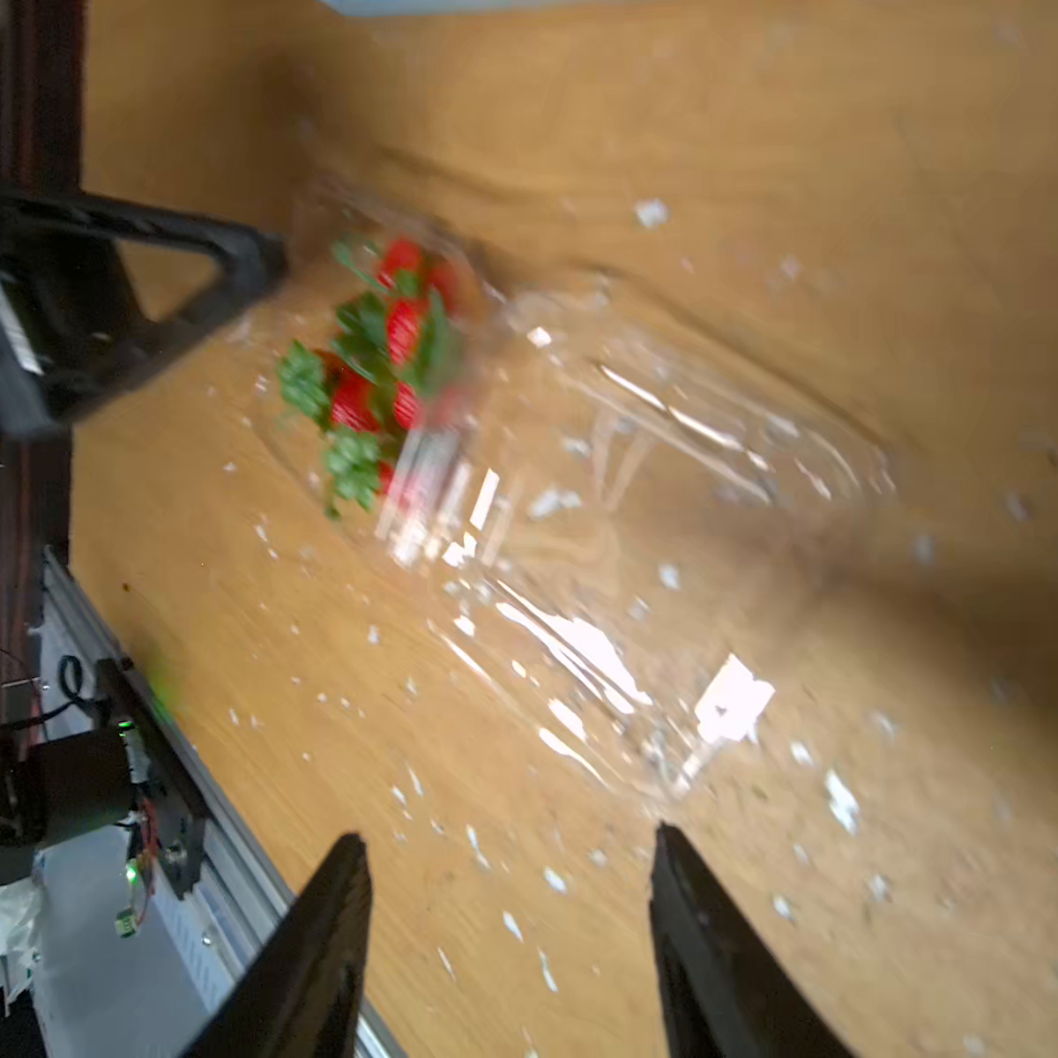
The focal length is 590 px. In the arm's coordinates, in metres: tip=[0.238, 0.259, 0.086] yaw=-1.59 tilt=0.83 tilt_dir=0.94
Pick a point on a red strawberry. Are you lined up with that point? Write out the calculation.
Red strawberry: at (404, 324)
Going straight down, the gripper lands at: (699, 728)
Offset right in the image ≈ -0.088 m
Offset up in the image ≈ 0.109 m
Image right, in the arm's axes = (cos(yaw), sin(yaw)) = (cos(-1.59), sin(-1.59)) = (-0.019, -1.000)
Image up, in the arm's axes = (-sin(yaw), cos(yaw)) = (1.000, -0.019)
Move = offset right × image right + offset up × image up = -0.088 × (-0.019, -1.000) + 0.109 × (1.000, -0.019) = (0.111, 0.086) m
Goal = tip + move = (0.238, 0.259) + (0.111, 0.086) = (0.349, 0.345) m
Length of the move = √(0.111² + 0.086²) = 0.140 m
Lined up (within 0.02 m)? 0.140 ≥ 0.02, so no
